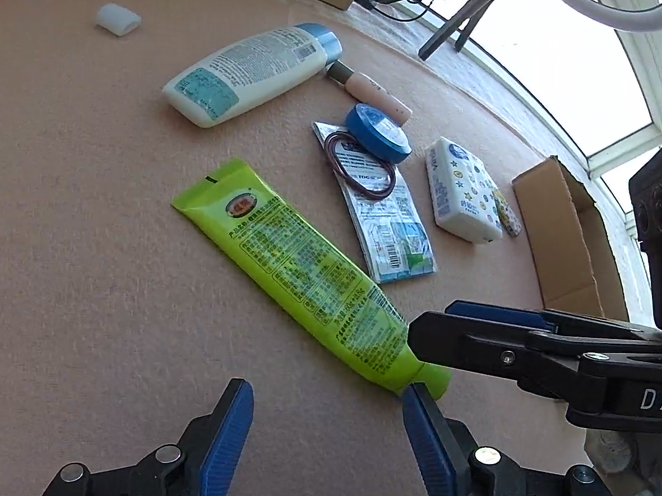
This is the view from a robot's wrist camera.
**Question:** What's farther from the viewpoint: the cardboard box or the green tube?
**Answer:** the cardboard box

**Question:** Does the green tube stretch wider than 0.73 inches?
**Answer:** yes

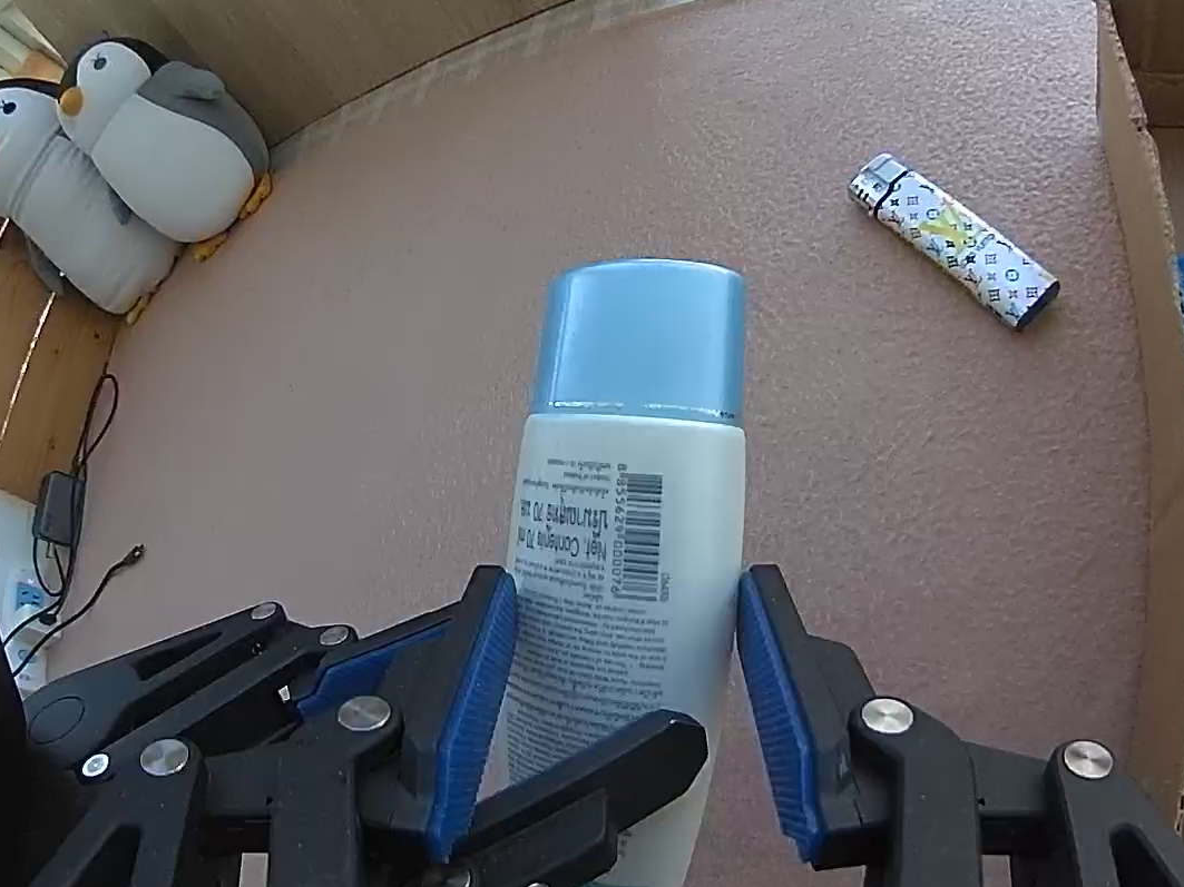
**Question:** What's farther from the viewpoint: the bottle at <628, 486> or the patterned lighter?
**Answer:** the patterned lighter

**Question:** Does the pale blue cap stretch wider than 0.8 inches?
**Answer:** yes

